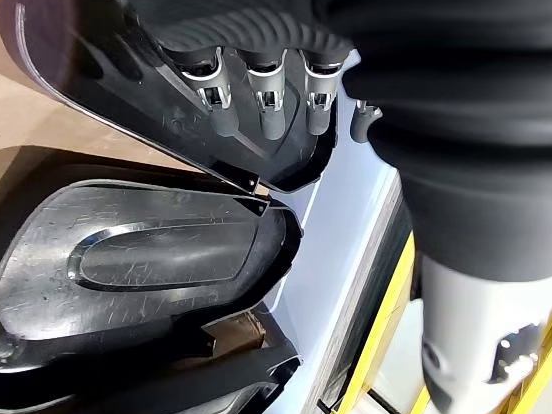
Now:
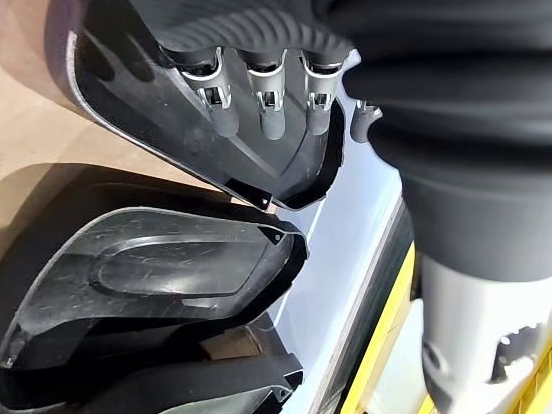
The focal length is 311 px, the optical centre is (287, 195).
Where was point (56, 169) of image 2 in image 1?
[25, 153]
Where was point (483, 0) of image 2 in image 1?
on the gripper
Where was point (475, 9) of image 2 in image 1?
on the gripper
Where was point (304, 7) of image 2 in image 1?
on the gripper
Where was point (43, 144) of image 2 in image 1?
[9, 127]
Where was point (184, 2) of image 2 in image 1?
on the gripper
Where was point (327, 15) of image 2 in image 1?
on the gripper
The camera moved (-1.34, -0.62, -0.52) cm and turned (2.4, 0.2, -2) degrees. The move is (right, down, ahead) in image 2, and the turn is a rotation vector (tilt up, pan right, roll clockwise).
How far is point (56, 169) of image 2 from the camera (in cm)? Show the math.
In image 1: (25, 153)
Lens distortion: small
With the camera's turn undone = (25, 153) rotated by (-2.4, -0.2, 2) degrees = (26, 157)
Shift in x = 26 - 56 = -30 px
Pixels from centre = 26 - 287 = -261 px
Depth = (focal length * move right - pixels from centre * move ahead) / shift = (311 * (-1.34) - (-261) * (-0.52)) / (-30) = (-416.74 - 135.72) / (-30) = -552.46 / (-30) = 18.4 cm
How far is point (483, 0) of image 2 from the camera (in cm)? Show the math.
In image 1: it moves with the camera, so can't triangulate
Depth by eye: about 4.2 cm
